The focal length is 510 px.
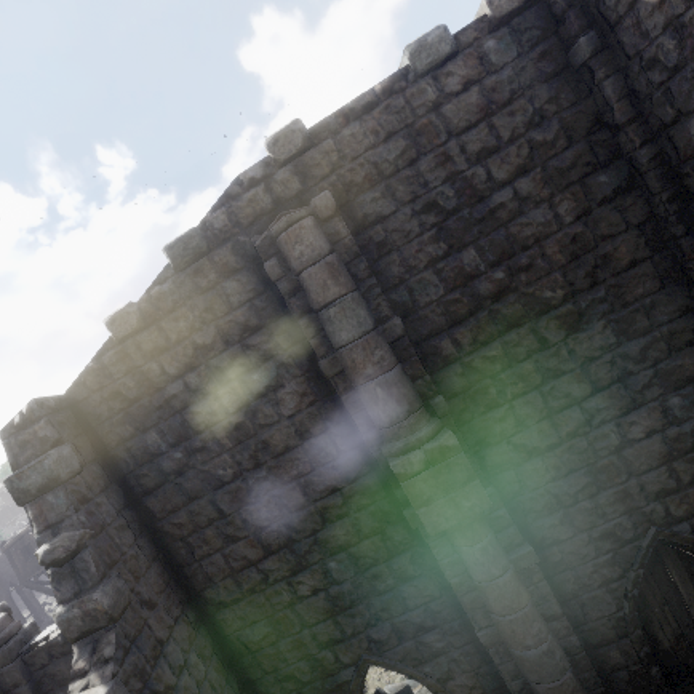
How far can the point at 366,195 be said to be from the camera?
315 inches

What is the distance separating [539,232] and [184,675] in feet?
27.3

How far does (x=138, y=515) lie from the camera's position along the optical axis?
8.04m

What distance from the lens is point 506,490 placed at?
26.8ft

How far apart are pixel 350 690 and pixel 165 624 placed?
3.46 metres

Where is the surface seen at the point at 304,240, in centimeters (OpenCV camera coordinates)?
(-64, -146, 742)

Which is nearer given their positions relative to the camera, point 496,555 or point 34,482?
point 34,482

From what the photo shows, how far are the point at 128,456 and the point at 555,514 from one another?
692 cm

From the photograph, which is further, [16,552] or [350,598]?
[16,552]

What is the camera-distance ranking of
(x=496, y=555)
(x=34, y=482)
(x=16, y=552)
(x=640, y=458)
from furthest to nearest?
(x=16, y=552) > (x=640, y=458) > (x=496, y=555) > (x=34, y=482)

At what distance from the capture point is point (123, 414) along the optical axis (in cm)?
800

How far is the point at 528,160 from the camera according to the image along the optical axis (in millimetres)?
8032

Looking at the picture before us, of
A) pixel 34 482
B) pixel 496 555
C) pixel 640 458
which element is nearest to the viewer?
pixel 34 482

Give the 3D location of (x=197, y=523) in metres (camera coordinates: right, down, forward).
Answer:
(-2.53, 2.98, 8.09)

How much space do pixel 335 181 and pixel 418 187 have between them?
3.99 ft

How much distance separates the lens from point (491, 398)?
8132mm

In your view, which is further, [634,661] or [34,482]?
[634,661]

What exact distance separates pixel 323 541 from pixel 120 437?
3.80 meters

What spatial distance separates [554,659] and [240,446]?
577 centimetres

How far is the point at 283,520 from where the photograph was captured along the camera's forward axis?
26.7ft

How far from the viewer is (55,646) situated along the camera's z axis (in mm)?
8111

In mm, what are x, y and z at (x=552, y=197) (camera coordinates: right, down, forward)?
(2845, -2058, 8045)

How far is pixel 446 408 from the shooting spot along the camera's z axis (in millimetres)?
7794
